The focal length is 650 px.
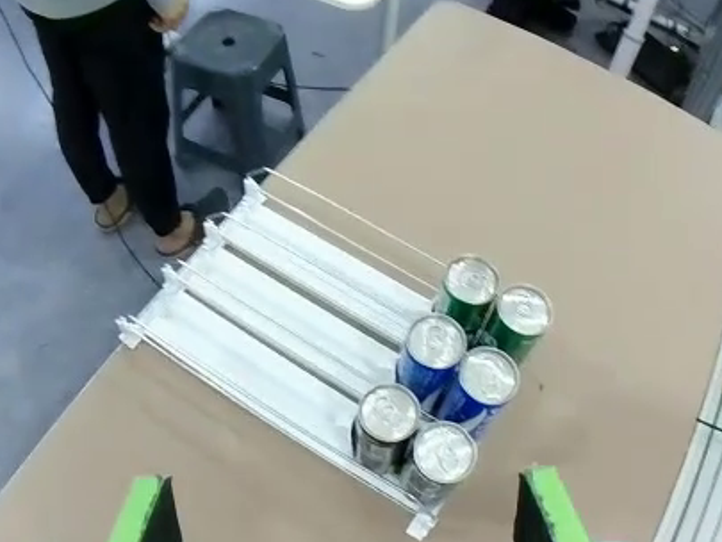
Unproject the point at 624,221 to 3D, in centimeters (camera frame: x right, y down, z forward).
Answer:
(35.2, -6.6, 80.7)

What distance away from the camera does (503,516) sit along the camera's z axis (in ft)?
1.973

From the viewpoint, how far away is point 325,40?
91.86 inches

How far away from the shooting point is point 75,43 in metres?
1.125

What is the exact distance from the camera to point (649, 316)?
2.411ft

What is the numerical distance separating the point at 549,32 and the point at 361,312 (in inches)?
85.18

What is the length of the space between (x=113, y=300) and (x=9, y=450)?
0.505 metres

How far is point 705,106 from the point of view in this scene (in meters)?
1.763

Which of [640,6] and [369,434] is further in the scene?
[640,6]

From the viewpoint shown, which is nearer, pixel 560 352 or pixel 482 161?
pixel 560 352

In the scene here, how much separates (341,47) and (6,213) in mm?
1335

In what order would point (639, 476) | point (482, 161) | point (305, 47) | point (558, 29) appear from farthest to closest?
point (558, 29) > point (305, 47) > point (482, 161) > point (639, 476)

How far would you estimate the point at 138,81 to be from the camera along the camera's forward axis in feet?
3.992

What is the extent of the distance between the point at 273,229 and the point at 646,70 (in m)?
2.206

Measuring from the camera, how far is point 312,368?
665 mm

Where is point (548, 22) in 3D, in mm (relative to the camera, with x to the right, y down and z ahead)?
(781, -1037, 2466)

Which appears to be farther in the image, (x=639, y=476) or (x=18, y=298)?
(x=18, y=298)

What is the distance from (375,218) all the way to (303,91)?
4.991ft

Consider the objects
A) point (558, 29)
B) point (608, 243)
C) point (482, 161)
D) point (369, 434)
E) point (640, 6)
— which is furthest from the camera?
point (558, 29)

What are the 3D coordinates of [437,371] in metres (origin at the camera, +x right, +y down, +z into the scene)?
(0.065, 0.085, 0.536)

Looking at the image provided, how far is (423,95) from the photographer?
897 mm

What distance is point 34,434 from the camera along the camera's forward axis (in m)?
1.466

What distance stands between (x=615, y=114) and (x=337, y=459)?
66.7 cm
